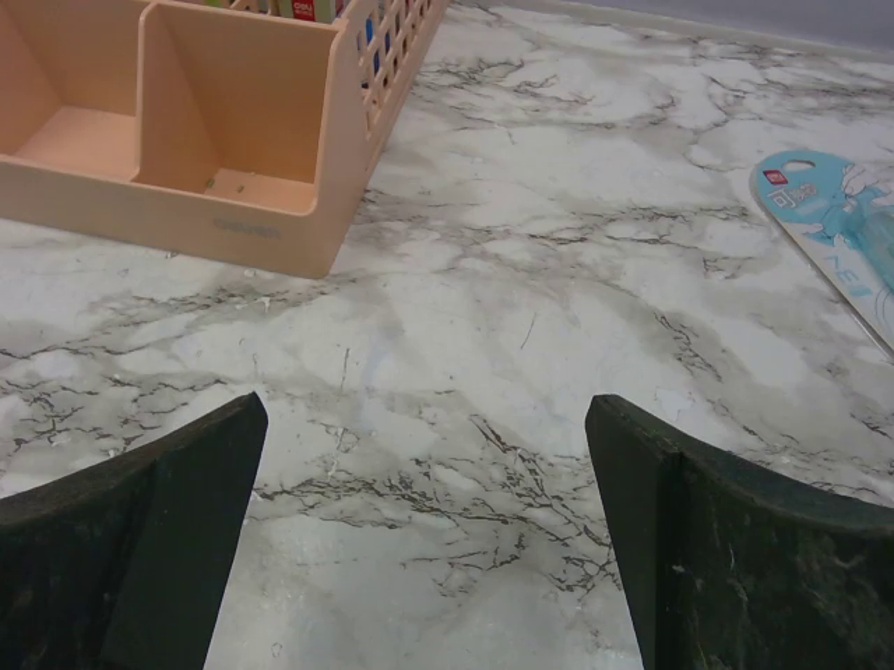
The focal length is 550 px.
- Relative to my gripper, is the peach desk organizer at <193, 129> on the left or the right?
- Left
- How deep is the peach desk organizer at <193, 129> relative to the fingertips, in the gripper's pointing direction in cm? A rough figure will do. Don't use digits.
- Seventeen centimetres
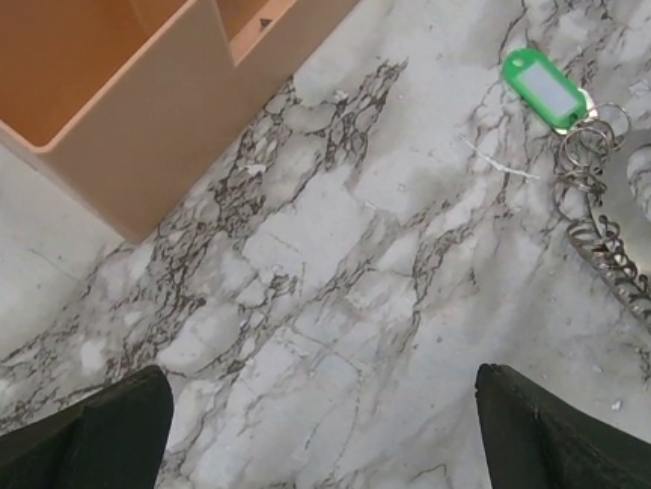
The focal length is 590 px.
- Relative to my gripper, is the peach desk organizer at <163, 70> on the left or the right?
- Left
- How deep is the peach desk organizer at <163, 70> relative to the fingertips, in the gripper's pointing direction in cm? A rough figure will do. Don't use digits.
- Twelve centimetres
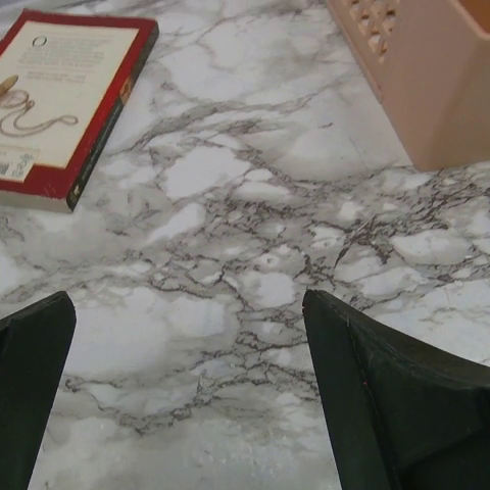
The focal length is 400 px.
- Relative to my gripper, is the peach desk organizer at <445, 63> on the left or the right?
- Right
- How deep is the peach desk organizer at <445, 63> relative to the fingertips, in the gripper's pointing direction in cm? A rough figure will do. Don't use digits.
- Twelve centimetres
